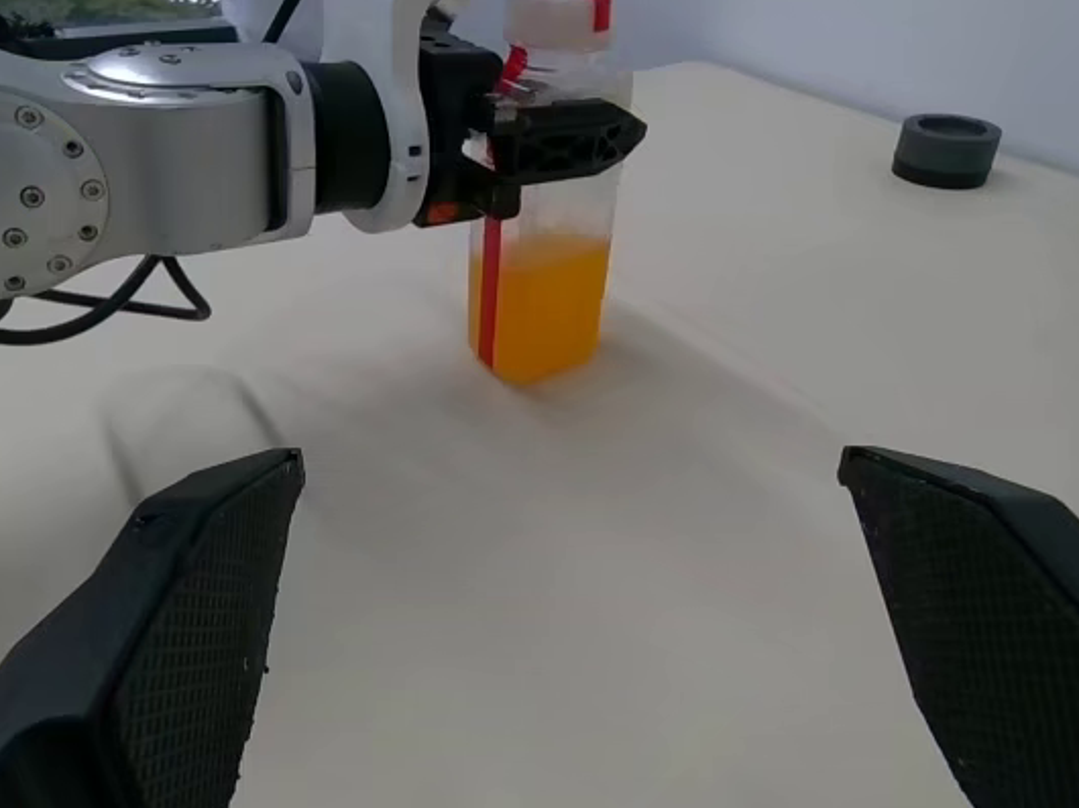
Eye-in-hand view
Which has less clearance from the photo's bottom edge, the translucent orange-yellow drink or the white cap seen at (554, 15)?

the translucent orange-yellow drink

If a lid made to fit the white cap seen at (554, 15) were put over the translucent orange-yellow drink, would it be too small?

yes

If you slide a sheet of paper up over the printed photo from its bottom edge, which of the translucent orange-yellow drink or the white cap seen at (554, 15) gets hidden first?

the translucent orange-yellow drink

